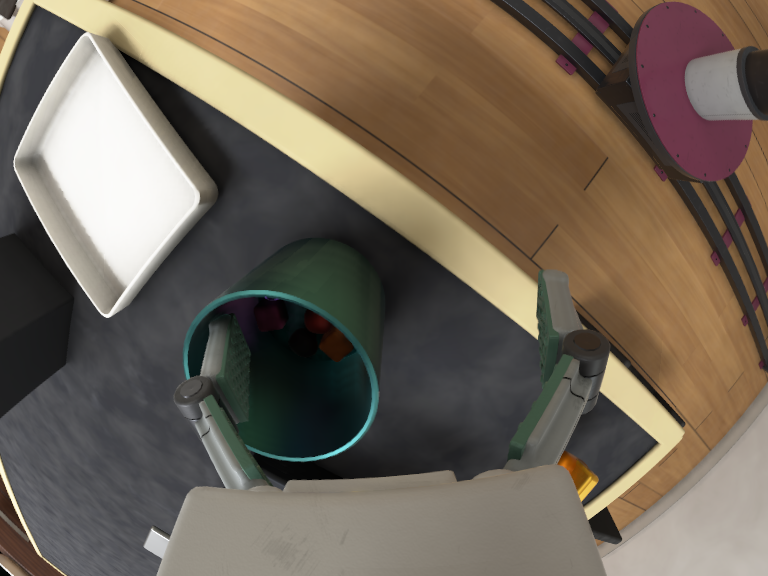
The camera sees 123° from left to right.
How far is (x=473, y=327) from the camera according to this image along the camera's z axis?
240mm

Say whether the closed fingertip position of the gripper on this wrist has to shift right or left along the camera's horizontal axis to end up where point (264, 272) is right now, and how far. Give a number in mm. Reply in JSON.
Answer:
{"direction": "left", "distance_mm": 54}

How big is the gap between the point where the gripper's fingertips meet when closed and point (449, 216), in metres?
0.084

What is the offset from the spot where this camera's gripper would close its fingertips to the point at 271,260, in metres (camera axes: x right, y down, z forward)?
(-0.058, -0.026, 0.019)

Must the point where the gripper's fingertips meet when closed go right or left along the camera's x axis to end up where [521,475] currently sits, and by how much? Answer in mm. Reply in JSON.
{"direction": "right", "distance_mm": 23}

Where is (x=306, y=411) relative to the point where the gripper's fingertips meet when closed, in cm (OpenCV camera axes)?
(-4.5, 5.9, 3.5)

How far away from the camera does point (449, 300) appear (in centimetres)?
23.4

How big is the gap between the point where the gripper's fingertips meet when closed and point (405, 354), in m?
0.099

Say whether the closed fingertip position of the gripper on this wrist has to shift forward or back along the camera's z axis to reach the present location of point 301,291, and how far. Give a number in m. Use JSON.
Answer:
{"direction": "back", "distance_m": 0.023}

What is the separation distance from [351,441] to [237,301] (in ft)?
0.333

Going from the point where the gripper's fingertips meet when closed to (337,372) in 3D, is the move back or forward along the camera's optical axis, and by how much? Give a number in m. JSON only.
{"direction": "forward", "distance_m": 0.071}

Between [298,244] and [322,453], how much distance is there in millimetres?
118

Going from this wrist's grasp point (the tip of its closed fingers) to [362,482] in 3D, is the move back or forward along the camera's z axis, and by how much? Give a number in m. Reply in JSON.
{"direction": "back", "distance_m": 0.095}

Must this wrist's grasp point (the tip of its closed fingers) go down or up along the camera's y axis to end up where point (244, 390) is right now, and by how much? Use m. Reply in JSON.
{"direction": "down", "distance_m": 0.030}

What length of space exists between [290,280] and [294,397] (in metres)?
0.094

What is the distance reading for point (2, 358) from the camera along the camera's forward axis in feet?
0.530

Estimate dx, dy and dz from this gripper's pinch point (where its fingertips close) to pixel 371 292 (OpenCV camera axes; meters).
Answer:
(-0.007, -0.010, 0.033)

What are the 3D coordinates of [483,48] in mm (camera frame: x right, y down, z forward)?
(261, -629, 766)

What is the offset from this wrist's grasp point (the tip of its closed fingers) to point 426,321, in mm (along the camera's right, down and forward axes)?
(28, 11, 82)

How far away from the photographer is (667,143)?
583 mm
